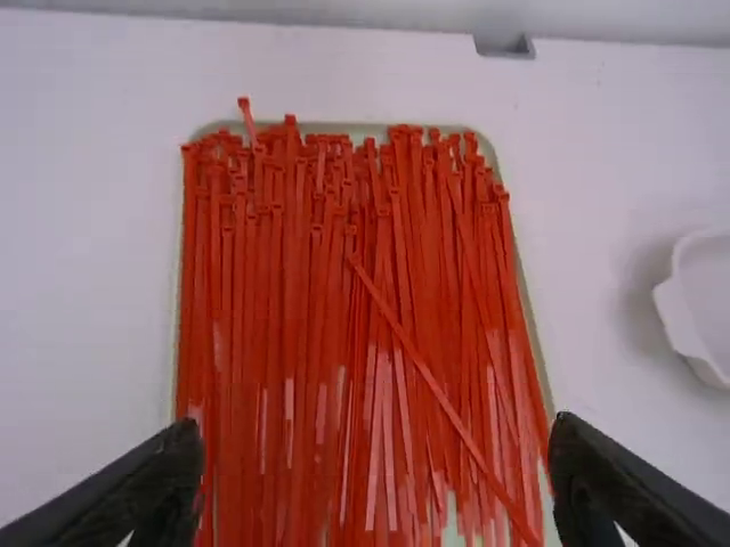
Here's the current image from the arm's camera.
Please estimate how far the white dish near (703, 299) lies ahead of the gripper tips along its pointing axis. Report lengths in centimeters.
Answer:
About 26.7 cm.
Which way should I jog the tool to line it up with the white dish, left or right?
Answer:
Right.
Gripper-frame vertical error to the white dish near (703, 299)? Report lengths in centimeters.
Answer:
Down: 11.3 cm.
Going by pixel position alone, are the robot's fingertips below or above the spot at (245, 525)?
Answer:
Above.
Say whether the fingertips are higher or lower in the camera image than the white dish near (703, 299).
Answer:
Lower.
